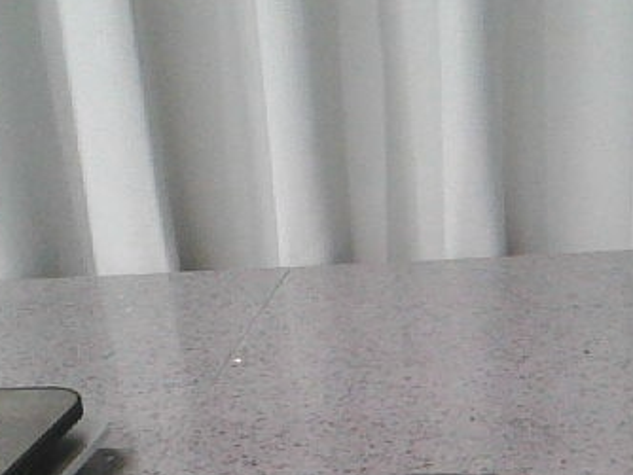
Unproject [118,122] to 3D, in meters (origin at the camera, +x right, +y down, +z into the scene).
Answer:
(-0.150, -0.087, 0.727)

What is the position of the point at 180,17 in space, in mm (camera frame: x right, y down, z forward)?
(-101, -164, 720)

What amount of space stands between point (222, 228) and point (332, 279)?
119 mm

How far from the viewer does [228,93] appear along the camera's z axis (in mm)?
730

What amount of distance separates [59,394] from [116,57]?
36.8 centimetres

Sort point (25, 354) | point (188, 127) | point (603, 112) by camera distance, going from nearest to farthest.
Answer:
1. point (25, 354)
2. point (603, 112)
3. point (188, 127)

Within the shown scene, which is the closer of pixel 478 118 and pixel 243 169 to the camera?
pixel 478 118

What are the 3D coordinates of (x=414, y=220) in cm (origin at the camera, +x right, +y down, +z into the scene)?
(7.7, -1.3, 73.0)

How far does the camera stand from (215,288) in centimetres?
68.7

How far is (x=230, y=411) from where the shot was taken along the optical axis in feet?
1.52

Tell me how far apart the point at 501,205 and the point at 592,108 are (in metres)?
0.10

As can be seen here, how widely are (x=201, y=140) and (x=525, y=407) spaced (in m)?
0.39

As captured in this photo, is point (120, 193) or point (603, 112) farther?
point (120, 193)

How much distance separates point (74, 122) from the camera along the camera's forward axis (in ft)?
2.48

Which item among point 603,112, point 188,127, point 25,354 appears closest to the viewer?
point 25,354

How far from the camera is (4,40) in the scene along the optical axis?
29.22 inches

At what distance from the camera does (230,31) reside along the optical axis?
0.72 meters

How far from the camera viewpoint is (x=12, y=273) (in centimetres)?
77.6

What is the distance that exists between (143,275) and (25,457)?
39.5cm

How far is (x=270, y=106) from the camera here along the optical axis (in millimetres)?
709

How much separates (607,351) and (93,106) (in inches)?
17.01

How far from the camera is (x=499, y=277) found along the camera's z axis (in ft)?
2.14

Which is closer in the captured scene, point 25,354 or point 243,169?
point 25,354
